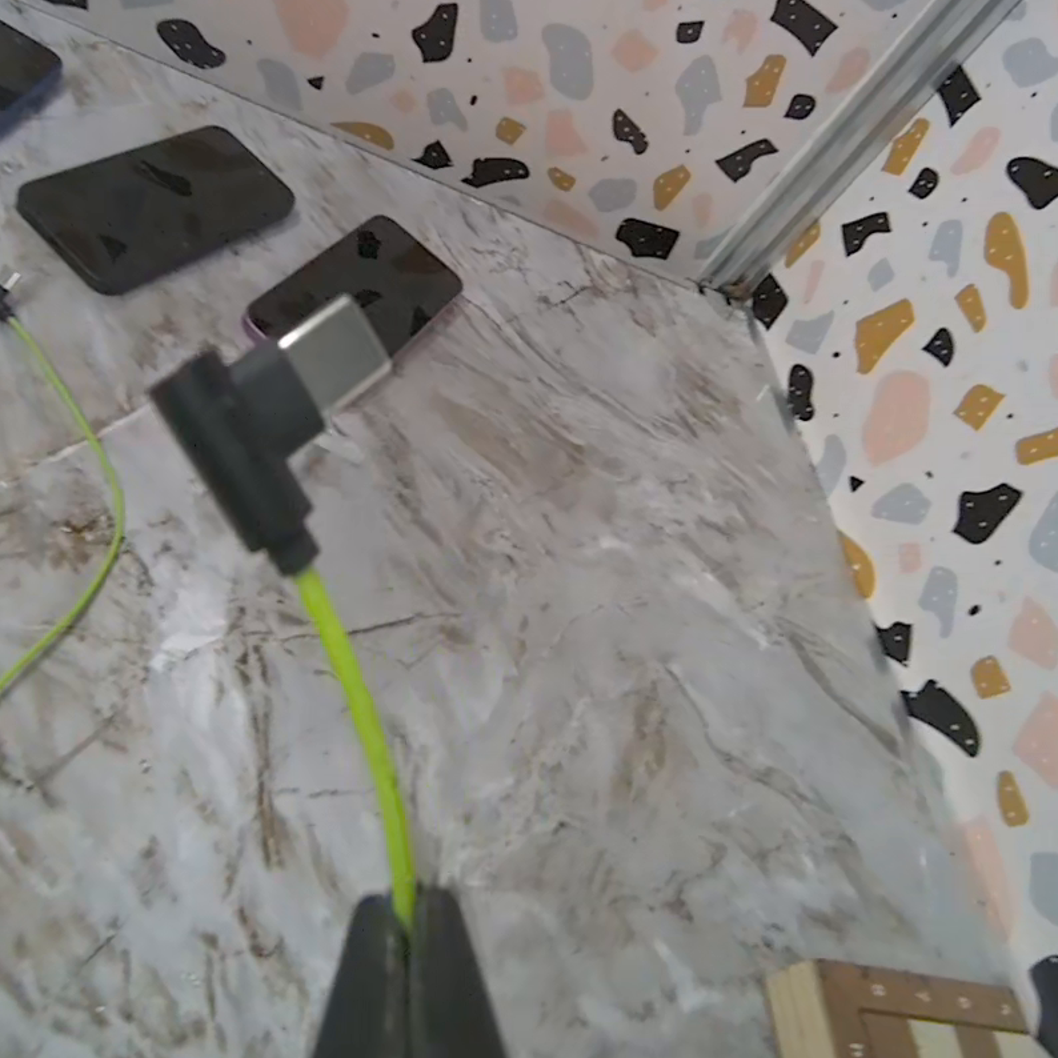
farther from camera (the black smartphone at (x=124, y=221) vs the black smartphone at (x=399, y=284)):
The black smartphone at (x=399, y=284).
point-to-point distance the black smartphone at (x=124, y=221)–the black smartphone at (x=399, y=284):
155 mm.
